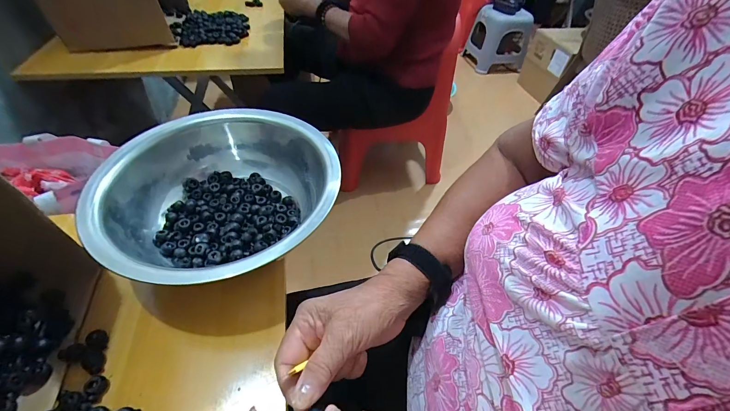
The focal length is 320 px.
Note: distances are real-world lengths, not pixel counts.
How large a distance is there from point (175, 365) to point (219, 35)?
2.653 feet

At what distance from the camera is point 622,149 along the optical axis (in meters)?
0.186

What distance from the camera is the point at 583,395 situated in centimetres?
16.4

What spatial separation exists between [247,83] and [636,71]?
1.114 metres

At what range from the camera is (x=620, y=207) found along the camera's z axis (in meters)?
0.174

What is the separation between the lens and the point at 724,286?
12.5cm

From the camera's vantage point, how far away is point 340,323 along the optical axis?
25.8 cm

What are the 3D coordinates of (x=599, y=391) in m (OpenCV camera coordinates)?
(0.114, 0.090, 0.155)

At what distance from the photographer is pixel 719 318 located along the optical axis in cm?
12.4

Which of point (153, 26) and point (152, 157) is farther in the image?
point (153, 26)

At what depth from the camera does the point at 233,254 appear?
0.401 meters

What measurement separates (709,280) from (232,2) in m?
1.292

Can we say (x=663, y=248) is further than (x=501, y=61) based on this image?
No

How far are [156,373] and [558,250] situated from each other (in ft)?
1.279

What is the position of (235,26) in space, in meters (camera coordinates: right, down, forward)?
(-0.347, -0.479, 0.859)

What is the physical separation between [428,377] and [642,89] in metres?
0.263

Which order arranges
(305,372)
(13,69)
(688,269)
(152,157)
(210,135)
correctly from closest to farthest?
(688,269)
(305,372)
(152,157)
(210,135)
(13,69)

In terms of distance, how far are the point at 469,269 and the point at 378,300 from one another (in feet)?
0.263

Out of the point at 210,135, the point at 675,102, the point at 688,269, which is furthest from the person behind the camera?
the point at 210,135

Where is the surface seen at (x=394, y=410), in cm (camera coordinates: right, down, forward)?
(3.7, 25.5, 39.9)

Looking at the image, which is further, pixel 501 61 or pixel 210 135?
pixel 501 61

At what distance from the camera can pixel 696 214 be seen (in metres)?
0.140

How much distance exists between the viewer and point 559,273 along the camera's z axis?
0.184 metres
